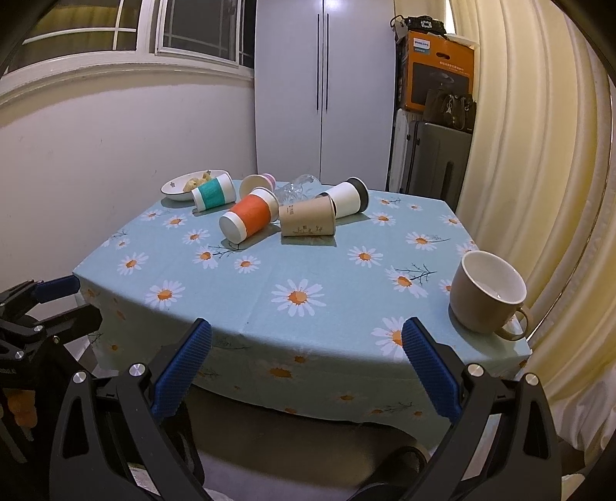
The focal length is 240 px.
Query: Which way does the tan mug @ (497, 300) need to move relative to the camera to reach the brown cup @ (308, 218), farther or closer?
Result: farther
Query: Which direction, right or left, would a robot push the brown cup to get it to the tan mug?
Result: right
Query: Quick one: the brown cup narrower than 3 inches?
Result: yes
